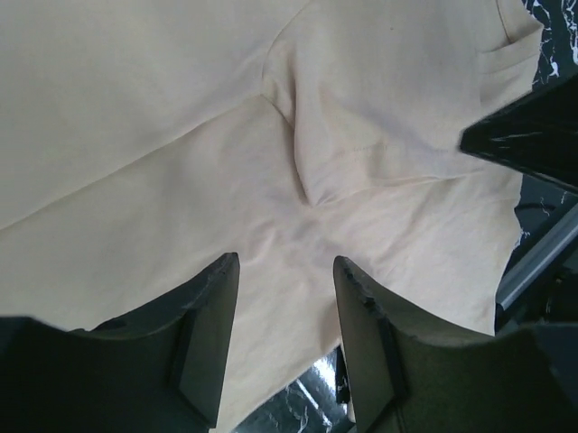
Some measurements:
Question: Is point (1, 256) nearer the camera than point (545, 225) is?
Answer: yes

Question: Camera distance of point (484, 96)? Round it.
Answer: Looks like 29 centimeters.

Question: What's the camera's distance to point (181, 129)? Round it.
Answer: It's roughly 20 centimeters from the lens.

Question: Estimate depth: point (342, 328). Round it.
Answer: Its depth is about 13 centimeters.

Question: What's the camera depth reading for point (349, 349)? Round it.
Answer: Its depth is about 12 centimeters.

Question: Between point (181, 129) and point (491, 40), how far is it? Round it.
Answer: About 26 centimeters.

